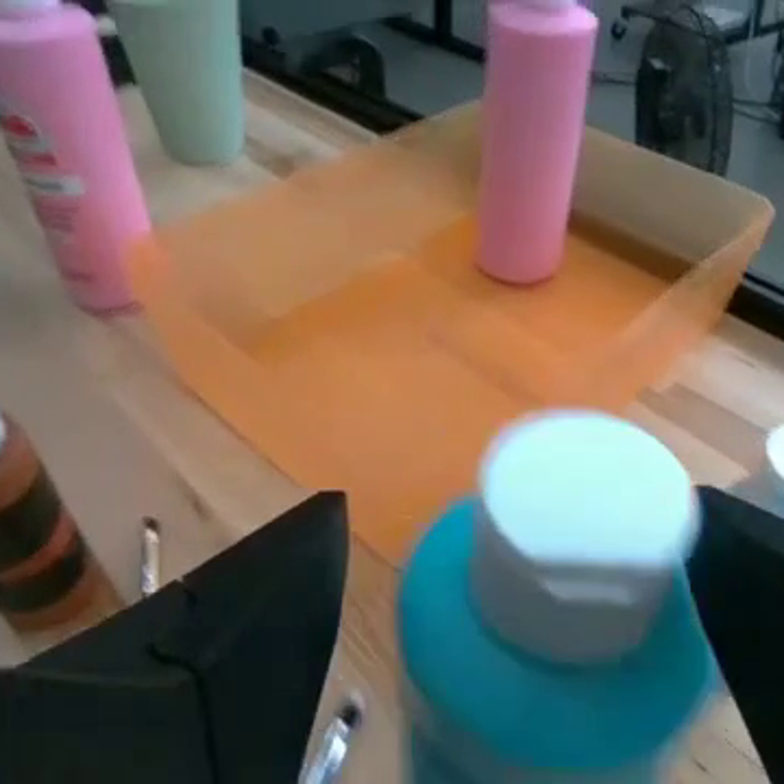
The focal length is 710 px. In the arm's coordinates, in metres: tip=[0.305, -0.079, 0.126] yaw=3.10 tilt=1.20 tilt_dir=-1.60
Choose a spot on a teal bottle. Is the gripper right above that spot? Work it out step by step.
Teal bottle: at (560, 667)
Spot straight below the gripper: (528, 512)
Error right in the image ≈ 0.003 m
Error up in the image ≈ -0.024 m
Image right, in the arm's axes = (cos(yaw), sin(yaw)) = (cos(3.10), sin(3.10)) = (-0.999, 0.042)
Image up, in the arm's axes = (-sin(yaw), cos(yaw)) = (-0.042, -0.999)
Move = error right * image right + error up * image up = 0.003 * (-0.999, 0.042) + (-0.024) * (-0.042, -0.999) = (-0.002, 0.024) m
Target = tip + move = (0.305, -0.079) + (-0.002, 0.024) = (0.303, -0.055) m
Length of the move = sqrt((-0.002)^2 + 0.024^2) = 0.024 m
Lined up (within 0.02 m)? 0.024 >= 0.02, so no
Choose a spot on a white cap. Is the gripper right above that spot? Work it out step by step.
White cap: at (589, 504)
Spot straight below the gripper: (528, 512)
Error right in the image ≈ 0.005 m
Error up in the image ≈ -0.011 m
Image right, in the arm's axes = (cos(yaw), sin(yaw)) = (cos(3.10), sin(3.10)) = (-0.999, 0.042)
Image up, in the arm's axes = (-sin(yaw), cos(yaw)) = (-0.042, -0.999)
Move = error right * image right + error up * image up = 0.005 * (-0.999, 0.042) + (-0.011) * (-0.042, -0.999) = (-0.005, 0.011) m
Target = tip + move = (0.305, -0.079) + (-0.005, 0.011) = (0.300, -0.068) m
Length of the move = sqrt((-0.005)^2 + 0.011^2) = 0.012 m
Lined up (within 0.02 m)? 0.012 < 0.02, so yes
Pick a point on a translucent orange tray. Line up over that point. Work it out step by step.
Translucent orange tray: at (356, 349)
Spot straight below the gripper: (528, 512)
Error right in the image ≈ -0.067 m
Error up in the image ≈ 0.208 m
Image right, in the arm's axes = (cos(yaw), sin(yaw)) = (cos(3.10), sin(3.10)) = (-0.999, 0.042)
Image up, in the arm's axes = (-sin(yaw), cos(yaw)) = (-0.042, -0.999)
Move = error right * image right + error up * image up = -0.067 * (-0.999, 0.042) + 0.208 * (-0.042, -0.999) = (0.058, -0.211) m
Target = tip + move = (0.305, -0.079) + (0.058, -0.211) = (0.363, -0.290) m
Length of the move = sqrt(0.058^2 + (-0.211)^2) = 0.219 m
Lined up before the move (within 0.02 m)? 0.219 >= 0.02, so no
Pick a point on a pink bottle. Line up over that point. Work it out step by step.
Pink bottle: at (33, 35)
Spot straight below the gripper: (528, 512)
Error right in the image ≈ -0.183 m
Error up in the image ≈ 0.231 m
Image right, in the arm's axes = (cos(yaw), sin(yaw)) = (cos(3.10), sin(3.10)) = (-0.999, 0.042)
Image up, in the arm's axes = (-sin(yaw), cos(yaw)) = (-0.042, -0.999)
Move = error right * image right + error up * image up = -0.183 * (-0.999, 0.042) + 0.231 * (-0.042, -0.999) = (0.173, -0.238) m
Target = tip + move = (0.305, -0.079) + (0.173, -0.238) = (0.478, -0.317) m
Length of the move = sqrt(0.173^2 + (-0.238)^2) = 0.294 m
Lined up before the move (within 0.02 m)? 0.294 >= 0.02, so no
